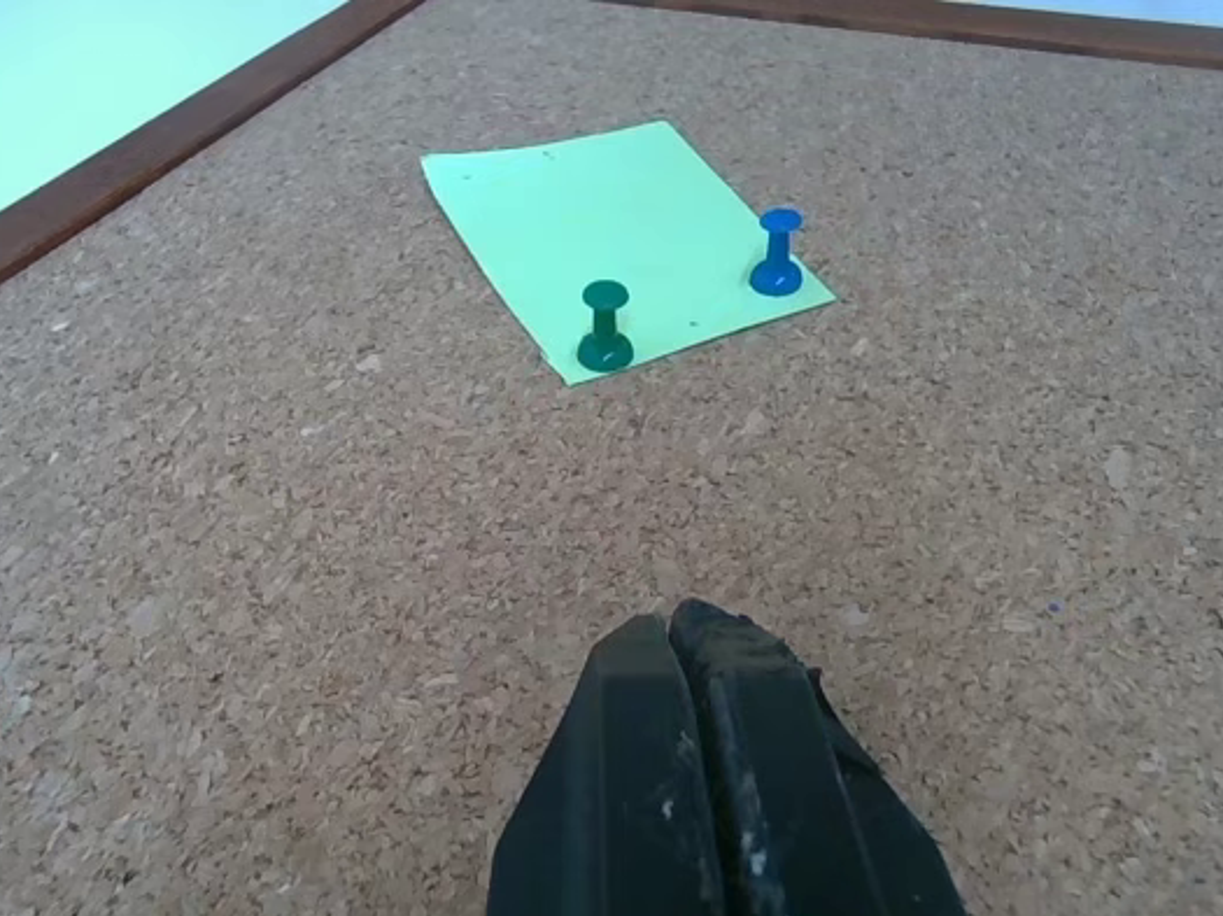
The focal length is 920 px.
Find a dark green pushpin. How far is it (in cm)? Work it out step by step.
Pixel: (604, 325)
Edges: (604, 280), (604, 371)
Apparent size = 371 − 280 = 91 px
Actual size ≈ 1.4 cm
Distance from the camera = focal length × actual size ÷ apparent size = 920 × 1.4 ÷ 91 = 14.2 cm
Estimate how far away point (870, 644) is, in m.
0.109
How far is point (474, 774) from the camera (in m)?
0.100
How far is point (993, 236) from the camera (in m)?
0.163
